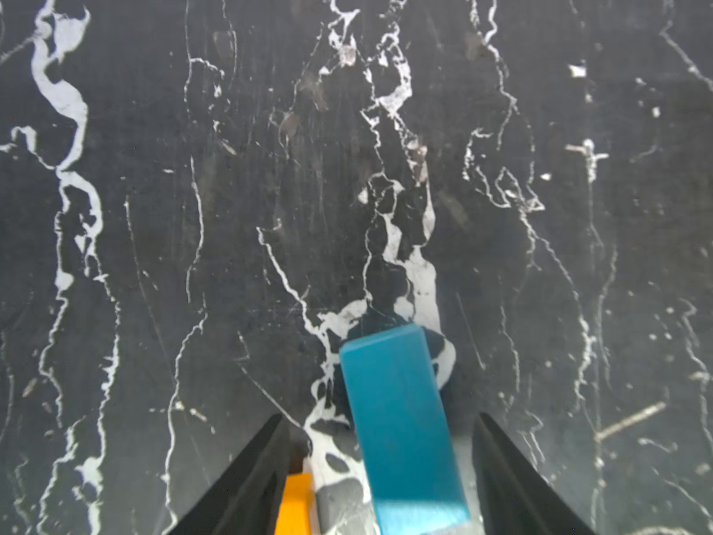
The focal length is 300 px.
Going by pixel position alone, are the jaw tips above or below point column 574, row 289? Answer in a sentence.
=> The jaw tips appear below point column 574, row 289 in the photo.
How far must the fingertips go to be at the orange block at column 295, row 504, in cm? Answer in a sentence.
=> The orange block at column 295, row 504 is located 4 cm from the end effector's fingertips.
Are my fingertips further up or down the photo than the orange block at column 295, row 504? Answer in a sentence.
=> The fingertips are further up in the photo.
